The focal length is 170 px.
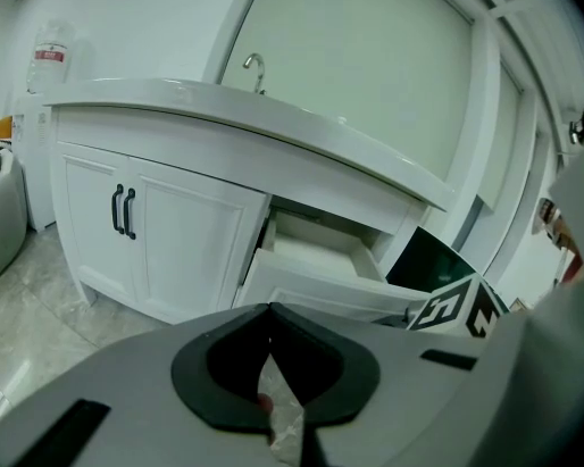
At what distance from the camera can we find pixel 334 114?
0.756 meters

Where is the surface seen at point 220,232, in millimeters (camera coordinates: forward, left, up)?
(319, 140, 2)

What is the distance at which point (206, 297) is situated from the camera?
0.398 meters

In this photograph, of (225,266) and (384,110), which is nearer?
(225,266)

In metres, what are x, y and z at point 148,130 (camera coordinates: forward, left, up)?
(0.210, 0.251, 0.186)

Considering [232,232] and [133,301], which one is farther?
[133,301]

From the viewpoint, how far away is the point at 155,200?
27.3cm

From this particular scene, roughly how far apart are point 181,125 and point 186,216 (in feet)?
0.559

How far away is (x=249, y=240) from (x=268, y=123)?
21.6cm

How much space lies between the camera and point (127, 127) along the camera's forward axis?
0.198 m

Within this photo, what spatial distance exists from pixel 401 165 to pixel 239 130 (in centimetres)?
27.6

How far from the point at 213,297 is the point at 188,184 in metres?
0.289

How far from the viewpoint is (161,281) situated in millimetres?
365

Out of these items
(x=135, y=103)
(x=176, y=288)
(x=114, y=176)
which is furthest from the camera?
(x=176, y=288)

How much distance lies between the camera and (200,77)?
48.8cm

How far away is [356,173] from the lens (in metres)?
0.290

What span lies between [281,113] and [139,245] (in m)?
0.417

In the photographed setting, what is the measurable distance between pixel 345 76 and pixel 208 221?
3.167 feet

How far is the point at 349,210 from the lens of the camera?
322 mm

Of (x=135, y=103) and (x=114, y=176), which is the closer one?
(x=135, y=103)

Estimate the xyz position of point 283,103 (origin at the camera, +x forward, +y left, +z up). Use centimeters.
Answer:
(20.0, 0.7, 17.8)

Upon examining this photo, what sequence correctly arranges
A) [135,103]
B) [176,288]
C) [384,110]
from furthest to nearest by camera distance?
[384,110] > [176,288] > [135,103]

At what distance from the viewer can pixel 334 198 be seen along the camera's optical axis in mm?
308
